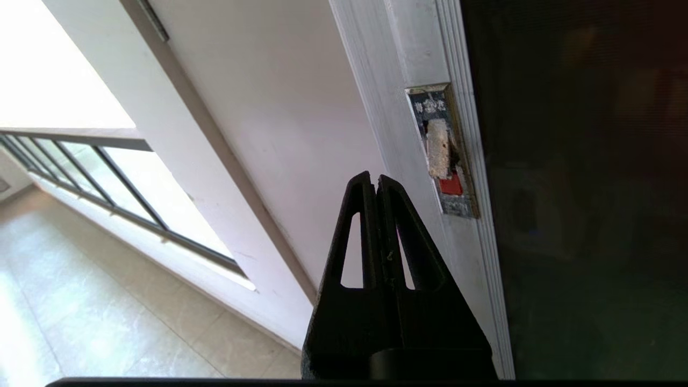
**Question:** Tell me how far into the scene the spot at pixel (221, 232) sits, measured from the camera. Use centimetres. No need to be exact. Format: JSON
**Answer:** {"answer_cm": 133}

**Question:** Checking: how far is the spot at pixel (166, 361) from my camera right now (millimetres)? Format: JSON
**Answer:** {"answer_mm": 2116}

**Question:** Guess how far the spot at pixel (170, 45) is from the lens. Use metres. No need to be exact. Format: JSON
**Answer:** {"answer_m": 0.76}

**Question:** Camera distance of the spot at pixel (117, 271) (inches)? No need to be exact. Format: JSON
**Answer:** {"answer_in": 122}

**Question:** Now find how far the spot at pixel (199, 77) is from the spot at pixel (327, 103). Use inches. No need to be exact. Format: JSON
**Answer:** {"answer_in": 15}

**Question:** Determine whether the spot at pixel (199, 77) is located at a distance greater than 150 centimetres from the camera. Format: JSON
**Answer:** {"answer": false}

